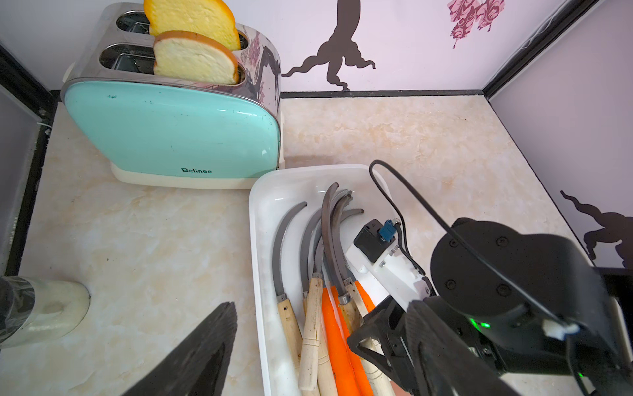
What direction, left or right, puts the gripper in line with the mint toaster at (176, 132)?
Left.
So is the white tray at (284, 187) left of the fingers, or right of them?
Left.
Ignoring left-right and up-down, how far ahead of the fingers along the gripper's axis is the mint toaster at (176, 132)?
0.213 metres.
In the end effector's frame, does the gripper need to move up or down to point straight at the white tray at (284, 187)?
Down.
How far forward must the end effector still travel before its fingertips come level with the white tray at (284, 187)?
0.295 metres.
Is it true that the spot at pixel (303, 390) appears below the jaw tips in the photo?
Yes.
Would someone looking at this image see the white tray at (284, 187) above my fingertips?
Yes.
